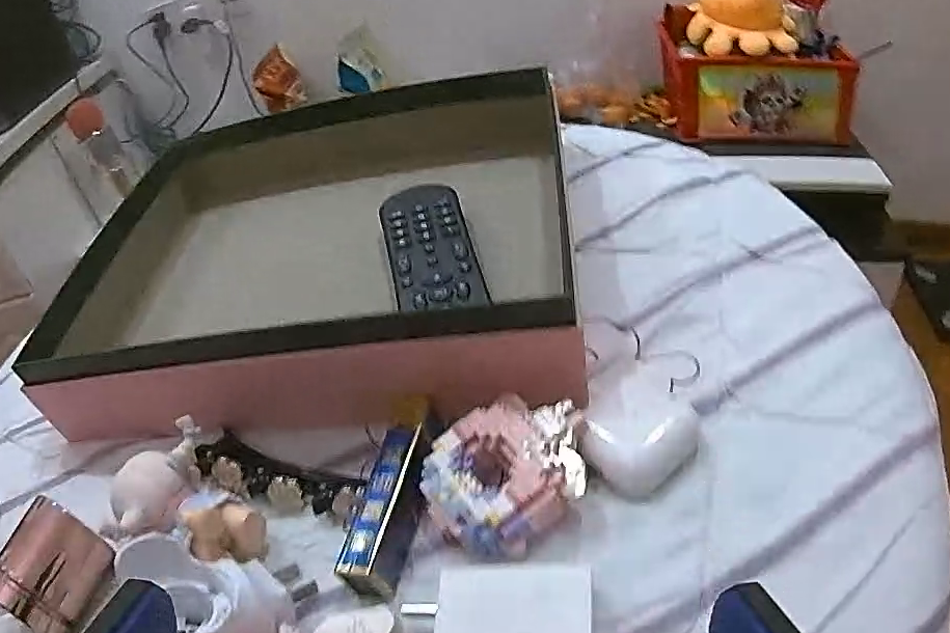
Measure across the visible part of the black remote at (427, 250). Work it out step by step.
Physical size ≈ 4.3 cm
Edge pixels: (388, 259), (472, 241)
Size in the image = √((472 - 388)² + (259 - 241)²) = 86 px
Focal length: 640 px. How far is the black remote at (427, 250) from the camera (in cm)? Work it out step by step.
Distance = focal length × physical size / size in the image = 640 × 4.3 / 86 = 32.0 cm
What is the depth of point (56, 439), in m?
0.323
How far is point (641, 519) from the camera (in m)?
0.219
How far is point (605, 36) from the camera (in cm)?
94.6
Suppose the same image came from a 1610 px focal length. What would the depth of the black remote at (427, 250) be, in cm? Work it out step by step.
Distance = focal length × physical size / size in the image = 1610 × 4.3 / 86 = 80.5 cm
